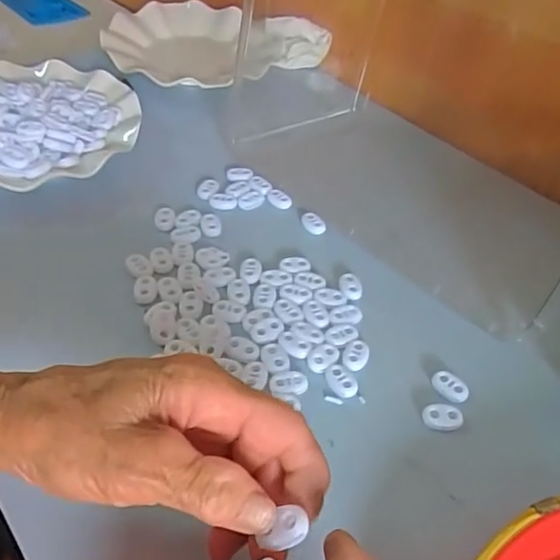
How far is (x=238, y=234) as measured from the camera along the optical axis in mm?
440

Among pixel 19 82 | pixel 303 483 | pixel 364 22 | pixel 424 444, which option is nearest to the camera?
pixel 303 483

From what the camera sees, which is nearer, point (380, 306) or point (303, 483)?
point (303, 483)

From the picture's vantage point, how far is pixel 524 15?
1.424 feet

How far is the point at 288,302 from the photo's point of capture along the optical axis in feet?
1.246

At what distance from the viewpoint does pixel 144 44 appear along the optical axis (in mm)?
631

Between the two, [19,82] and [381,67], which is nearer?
[19,82]

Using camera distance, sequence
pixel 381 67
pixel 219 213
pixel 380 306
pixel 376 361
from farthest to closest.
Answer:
pixel 381 67 → pixel 219 213 → pixel 380 306 → pixel 376 361

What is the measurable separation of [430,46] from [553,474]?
381 millimetres

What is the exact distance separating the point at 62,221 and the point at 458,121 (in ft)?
1.206

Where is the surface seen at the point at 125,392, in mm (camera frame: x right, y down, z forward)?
(-56, 41, 209)

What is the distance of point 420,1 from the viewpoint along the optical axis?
49.9cm

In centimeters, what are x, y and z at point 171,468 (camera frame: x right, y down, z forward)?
(-3.8, 6.6, 20.0)

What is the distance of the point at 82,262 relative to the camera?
43.9 cm

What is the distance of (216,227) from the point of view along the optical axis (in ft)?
1.422

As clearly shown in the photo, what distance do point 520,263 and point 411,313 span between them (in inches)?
8.58

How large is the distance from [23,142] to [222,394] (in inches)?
12.89

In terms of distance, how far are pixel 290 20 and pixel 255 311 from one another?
373 mm

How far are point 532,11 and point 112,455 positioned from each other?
0.425 metres

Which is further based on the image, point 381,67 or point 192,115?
point 381,67

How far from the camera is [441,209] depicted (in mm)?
572

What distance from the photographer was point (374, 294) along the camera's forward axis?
398 mm

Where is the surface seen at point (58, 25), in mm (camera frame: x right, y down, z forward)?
(-346, -398, 898)
